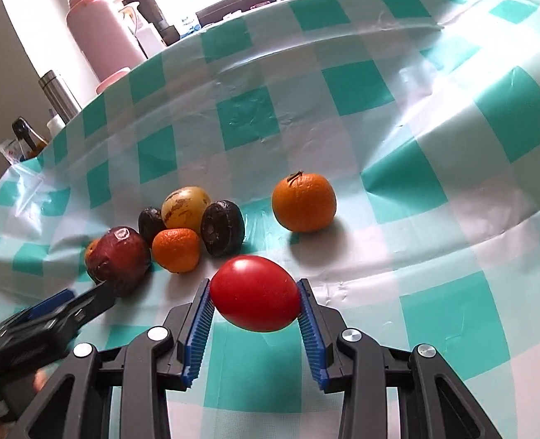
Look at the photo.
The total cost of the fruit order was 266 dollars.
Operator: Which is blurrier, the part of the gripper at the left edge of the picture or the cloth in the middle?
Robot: The part of the gripper at the left edge is blurrier.
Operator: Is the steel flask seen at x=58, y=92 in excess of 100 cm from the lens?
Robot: No
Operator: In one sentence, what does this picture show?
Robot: A black gripper is around a shiny red, tomato-like object on a green and white checked tablecloth, with several round fruits behind it and some household items in the background.
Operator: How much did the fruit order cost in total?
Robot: It cost 266 dollars.
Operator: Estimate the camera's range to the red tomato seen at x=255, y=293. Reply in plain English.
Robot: Roughly 9.7 cm.
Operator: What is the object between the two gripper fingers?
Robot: It is a shiny, round red object that looks like a tomato.
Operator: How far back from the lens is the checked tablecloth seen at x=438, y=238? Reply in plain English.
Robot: Approximately 13.4 cm.
